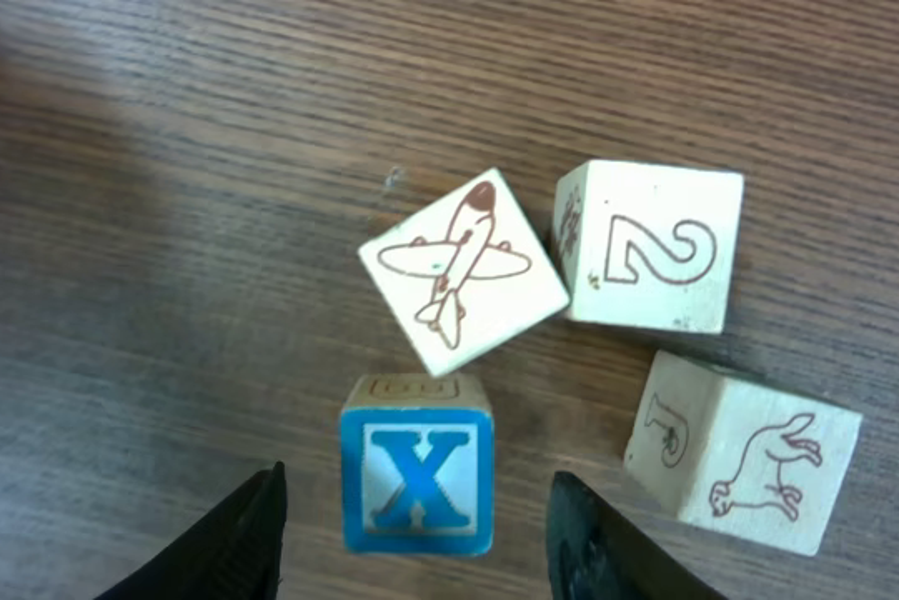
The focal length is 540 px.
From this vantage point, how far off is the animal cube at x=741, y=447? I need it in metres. 0.102
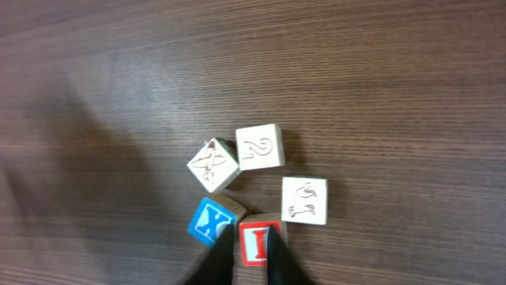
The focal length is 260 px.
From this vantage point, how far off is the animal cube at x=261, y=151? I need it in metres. 0.180
